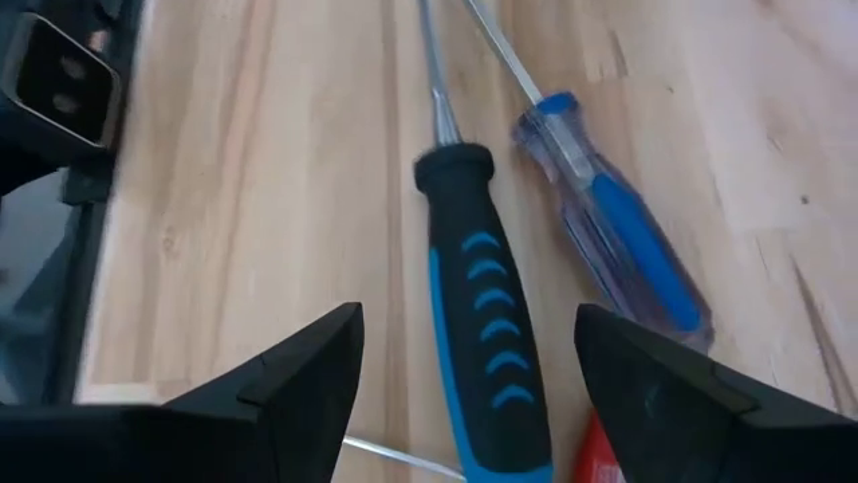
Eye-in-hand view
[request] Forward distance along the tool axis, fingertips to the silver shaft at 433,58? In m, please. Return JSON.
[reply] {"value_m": 0.130}
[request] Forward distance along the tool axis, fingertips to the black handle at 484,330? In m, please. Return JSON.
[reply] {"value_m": 0.023}
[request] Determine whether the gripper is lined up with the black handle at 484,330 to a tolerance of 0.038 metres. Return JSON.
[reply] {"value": true}
